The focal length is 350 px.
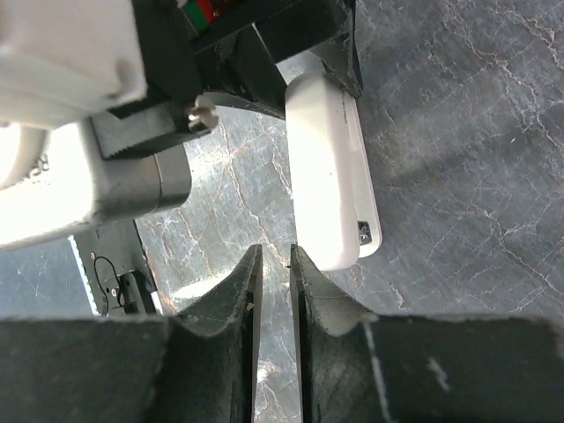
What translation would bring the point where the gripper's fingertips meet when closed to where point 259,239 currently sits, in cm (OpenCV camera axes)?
(-1.3, 0.2, 11.0)

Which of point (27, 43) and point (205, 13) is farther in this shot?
point (205, 13)

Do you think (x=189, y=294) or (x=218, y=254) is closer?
(x=218, y=254)

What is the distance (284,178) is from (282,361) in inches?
5.55

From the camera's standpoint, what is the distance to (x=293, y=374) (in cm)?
26.0

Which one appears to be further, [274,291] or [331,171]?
[274,291]

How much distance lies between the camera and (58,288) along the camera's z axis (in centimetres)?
44.3

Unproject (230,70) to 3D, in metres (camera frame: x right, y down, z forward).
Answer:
(-0.022, -0.063, 0.153)

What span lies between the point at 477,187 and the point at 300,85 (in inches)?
4.17

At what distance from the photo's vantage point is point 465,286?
187mm

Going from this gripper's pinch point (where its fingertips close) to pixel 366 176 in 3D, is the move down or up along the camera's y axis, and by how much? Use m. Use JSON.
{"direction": "up", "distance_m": 0.039}

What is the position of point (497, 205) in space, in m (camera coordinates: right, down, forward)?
(0.110, -0.003, 0.174)

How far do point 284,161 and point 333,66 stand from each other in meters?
0.10

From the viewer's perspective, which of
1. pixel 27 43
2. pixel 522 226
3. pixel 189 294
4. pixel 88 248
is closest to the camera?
pixel 27 43

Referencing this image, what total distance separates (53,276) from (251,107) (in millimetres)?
415

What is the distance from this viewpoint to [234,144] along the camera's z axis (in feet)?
0.85

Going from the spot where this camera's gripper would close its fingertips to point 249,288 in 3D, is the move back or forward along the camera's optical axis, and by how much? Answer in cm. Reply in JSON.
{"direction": "back", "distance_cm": 5.1}

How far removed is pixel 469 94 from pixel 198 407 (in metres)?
0.19

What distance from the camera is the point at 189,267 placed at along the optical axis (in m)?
0.31

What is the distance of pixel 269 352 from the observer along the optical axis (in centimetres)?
27.1

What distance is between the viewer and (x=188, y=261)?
306 mm

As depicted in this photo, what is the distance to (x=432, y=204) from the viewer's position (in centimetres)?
19.1

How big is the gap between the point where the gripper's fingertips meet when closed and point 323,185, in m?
0.04

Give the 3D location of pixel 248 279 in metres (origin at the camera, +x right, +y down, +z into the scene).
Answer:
(-0.010, 0.020, 0.104)

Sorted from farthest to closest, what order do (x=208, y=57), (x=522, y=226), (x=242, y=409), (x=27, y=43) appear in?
1. (x=522, y=226)
2. (x=208, y=57)
3. (x=242, y=409)
4. (x=27, y=43)

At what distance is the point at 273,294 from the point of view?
10.21 inches

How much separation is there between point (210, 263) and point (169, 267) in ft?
0.18
